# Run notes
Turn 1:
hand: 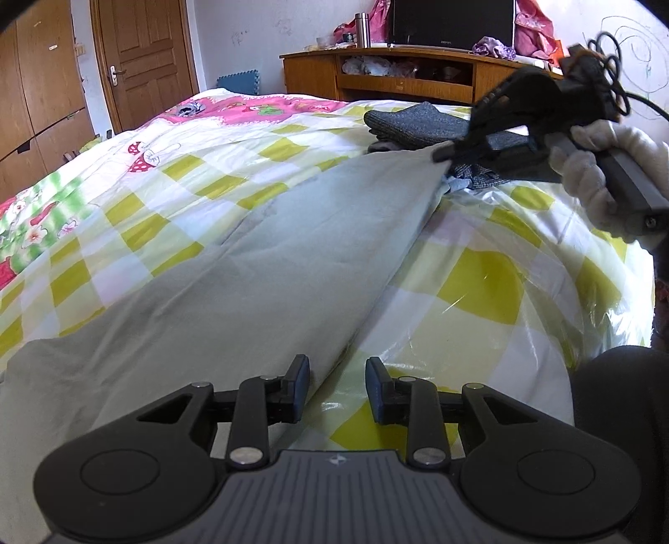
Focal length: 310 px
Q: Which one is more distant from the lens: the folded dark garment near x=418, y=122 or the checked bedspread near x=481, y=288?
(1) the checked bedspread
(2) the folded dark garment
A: 2
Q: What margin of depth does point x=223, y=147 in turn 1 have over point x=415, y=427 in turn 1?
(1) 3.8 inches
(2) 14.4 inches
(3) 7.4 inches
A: 2
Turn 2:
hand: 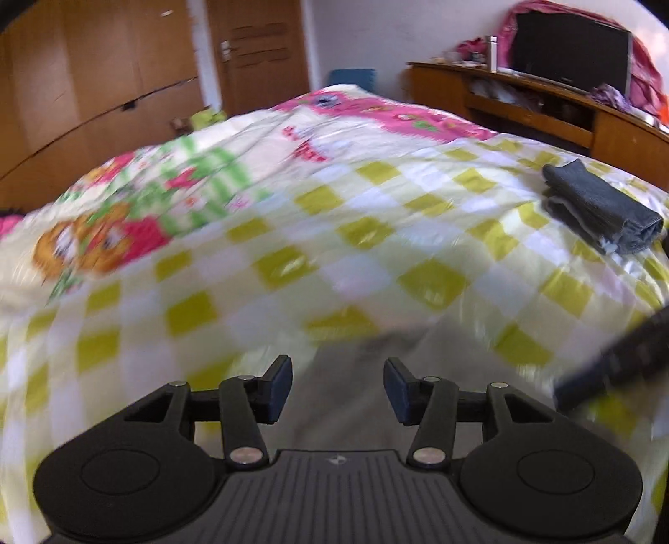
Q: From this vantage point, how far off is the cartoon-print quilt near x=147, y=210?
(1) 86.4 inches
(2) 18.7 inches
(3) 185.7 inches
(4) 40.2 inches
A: 2
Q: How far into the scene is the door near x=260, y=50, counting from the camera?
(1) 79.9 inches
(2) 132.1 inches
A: 1
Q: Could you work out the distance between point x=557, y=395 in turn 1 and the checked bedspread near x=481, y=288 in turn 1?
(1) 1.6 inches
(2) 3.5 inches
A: 2
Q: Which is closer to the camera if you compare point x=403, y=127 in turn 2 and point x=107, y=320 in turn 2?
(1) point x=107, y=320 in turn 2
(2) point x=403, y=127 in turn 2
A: 1
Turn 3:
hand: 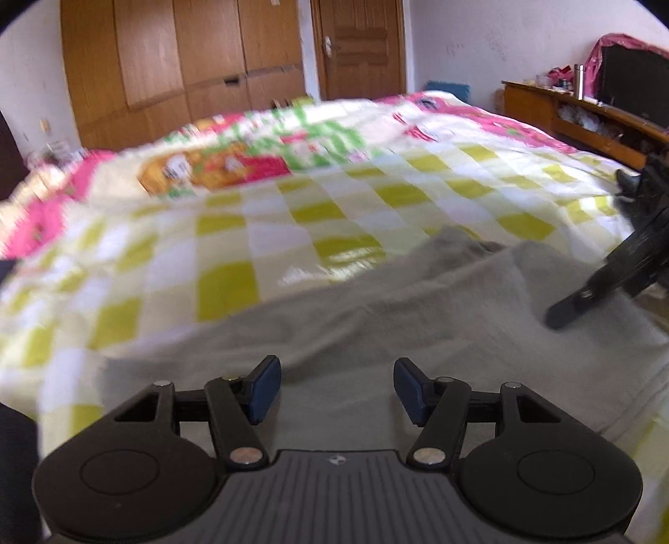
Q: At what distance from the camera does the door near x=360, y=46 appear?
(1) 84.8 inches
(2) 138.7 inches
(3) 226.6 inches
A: 1
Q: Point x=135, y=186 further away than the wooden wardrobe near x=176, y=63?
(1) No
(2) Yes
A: 1
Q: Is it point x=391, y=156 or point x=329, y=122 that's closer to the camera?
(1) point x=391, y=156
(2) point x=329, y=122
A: 1
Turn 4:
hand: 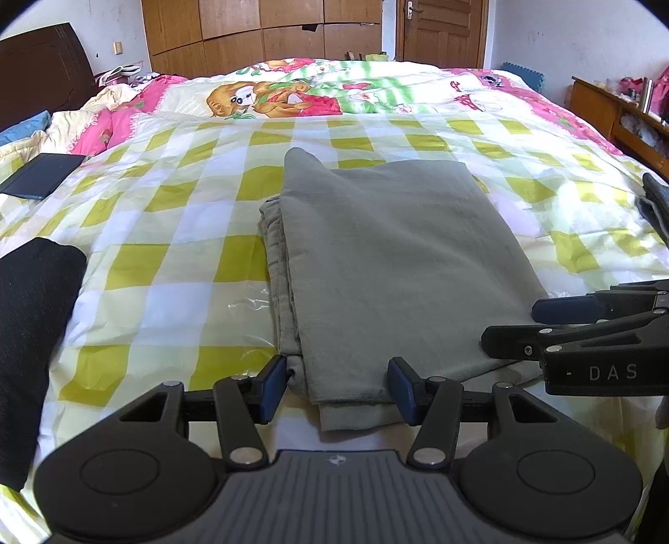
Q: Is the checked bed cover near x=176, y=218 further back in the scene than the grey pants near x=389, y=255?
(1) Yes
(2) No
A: 1
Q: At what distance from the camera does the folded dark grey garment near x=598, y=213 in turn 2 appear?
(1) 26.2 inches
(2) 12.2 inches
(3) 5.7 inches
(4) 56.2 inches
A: 2
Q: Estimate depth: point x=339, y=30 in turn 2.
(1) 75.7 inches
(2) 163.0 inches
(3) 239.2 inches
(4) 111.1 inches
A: 1
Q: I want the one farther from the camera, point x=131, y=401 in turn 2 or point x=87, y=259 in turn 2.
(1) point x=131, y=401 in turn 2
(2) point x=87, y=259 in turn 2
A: 2
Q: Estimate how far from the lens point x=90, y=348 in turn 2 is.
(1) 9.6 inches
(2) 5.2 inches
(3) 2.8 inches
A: 1
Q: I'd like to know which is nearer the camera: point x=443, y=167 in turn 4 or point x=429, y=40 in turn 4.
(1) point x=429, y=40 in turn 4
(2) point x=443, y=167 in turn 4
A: 2
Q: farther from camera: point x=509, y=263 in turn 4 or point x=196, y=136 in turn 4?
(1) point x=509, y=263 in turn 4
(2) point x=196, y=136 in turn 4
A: 2
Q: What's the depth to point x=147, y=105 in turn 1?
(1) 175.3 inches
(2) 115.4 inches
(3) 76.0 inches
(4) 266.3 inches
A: 3
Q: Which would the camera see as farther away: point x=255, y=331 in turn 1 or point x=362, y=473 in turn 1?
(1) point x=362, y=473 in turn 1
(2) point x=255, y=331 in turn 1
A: 2
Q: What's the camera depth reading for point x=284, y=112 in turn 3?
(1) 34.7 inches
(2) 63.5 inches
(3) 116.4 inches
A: 1
